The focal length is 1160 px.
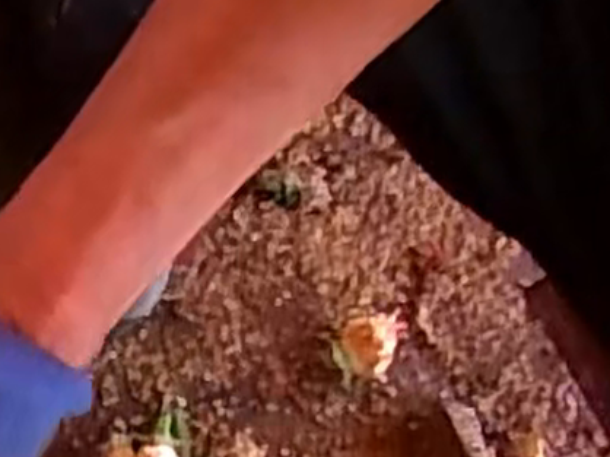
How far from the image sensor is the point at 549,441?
82.5 cm

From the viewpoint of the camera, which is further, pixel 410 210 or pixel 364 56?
pixel 410 210

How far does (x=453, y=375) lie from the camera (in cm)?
83.4

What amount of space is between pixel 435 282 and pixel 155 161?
568 millimetres

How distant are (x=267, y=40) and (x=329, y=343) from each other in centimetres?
53.1

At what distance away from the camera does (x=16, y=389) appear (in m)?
0.281

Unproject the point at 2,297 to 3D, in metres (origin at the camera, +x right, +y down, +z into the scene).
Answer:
(-0.077, 0.017, 0.288)

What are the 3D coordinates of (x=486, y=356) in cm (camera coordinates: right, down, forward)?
(12.9, 9.2, 84.4)

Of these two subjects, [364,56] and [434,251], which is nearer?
[364,56]

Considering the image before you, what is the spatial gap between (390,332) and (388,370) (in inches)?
1.29

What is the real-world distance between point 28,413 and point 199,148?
87 millimetres

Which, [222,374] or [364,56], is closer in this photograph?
[364,56]

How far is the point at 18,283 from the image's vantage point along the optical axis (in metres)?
0.288

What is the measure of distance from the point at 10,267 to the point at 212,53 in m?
0.079

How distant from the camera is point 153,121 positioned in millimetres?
308

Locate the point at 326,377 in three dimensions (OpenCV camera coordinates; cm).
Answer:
(1.5, 10.6, 82.5)

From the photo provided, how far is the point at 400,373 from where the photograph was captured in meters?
0.829

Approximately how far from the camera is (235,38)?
31.4cm

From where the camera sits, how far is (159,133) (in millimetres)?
309

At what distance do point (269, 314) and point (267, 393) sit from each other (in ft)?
0.189

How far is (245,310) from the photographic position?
0.834 m
